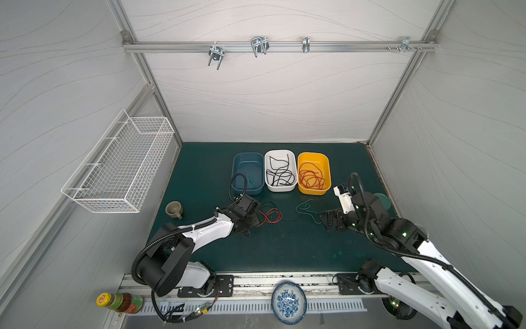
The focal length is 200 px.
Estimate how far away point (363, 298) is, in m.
0.730
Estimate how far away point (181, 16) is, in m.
0.765
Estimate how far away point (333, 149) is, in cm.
120.5
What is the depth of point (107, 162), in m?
0.662
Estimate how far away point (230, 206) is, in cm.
71.6
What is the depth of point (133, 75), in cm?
87.8
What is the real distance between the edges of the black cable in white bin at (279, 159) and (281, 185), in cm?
17.0
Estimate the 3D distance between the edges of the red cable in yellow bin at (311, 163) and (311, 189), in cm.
16.3
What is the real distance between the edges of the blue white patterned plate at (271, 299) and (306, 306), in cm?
12.2
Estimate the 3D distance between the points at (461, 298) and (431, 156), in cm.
57.0
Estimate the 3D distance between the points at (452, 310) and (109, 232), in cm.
103.2
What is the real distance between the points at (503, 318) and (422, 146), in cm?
63.8
